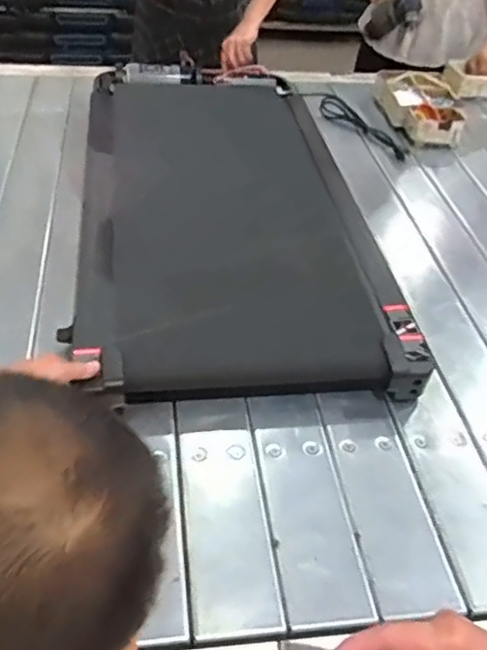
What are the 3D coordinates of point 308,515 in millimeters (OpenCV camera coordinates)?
(78, 230, 775)

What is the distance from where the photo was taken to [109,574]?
0.987 ft

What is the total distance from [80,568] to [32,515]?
33 millimetres

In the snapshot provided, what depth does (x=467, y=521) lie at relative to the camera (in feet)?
2.67

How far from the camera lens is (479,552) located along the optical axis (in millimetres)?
790

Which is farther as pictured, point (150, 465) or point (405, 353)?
point (405, 353)

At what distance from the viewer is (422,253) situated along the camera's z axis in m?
1.30

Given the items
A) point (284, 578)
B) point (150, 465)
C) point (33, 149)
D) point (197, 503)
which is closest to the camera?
point (150, 465)

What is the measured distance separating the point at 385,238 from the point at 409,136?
40.4 cm

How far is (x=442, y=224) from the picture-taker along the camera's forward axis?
137.4 centimetres

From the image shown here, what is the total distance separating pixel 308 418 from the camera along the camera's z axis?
903 millimetres

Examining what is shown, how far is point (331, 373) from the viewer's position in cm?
89.0

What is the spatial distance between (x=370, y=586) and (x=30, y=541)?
531 mm

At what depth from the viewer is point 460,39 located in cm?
205.9

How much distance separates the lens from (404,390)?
90.6 centimetres

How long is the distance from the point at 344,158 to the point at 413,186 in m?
0.20

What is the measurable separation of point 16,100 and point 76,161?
0.52m

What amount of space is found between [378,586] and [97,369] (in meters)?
0.43

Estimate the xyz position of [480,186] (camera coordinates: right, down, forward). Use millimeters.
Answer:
(556, -325, 1515)

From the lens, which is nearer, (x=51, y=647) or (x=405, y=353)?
(x=51, y=647)

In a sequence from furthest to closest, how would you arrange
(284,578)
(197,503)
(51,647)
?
(197,503) > (284,578) > (51,647)

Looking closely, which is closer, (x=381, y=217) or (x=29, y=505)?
(x=29, y=505)

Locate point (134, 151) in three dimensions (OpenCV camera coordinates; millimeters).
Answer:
(-217, -344, 1274)
